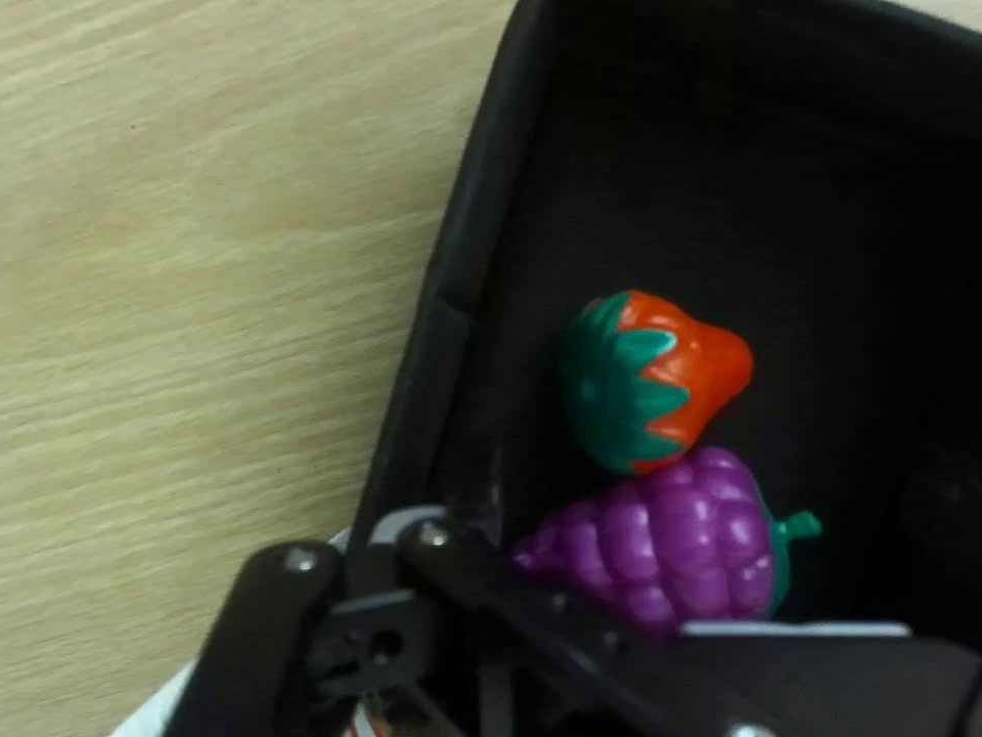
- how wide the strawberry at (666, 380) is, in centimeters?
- That'd be about 4.0 cm.
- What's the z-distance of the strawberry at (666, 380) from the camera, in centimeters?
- Approximately 16.5 cm.
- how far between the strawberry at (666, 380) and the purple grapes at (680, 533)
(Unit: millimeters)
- That's roughly 33 mm.
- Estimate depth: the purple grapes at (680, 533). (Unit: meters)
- I'd estimate 0.163 m.
